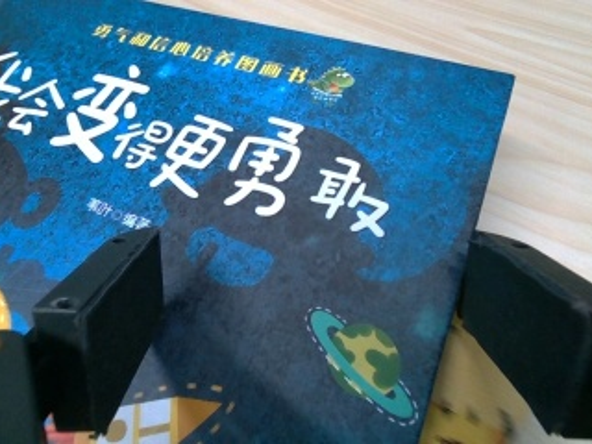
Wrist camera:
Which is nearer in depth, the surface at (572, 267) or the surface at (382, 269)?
The surface at (382, 269)
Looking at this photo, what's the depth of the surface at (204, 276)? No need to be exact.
92 mm
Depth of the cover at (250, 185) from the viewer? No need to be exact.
104 mm
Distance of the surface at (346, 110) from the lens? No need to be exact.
121 mm
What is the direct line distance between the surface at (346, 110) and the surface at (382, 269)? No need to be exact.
52 mm
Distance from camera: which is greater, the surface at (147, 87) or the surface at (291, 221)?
The surface at (147, 87)
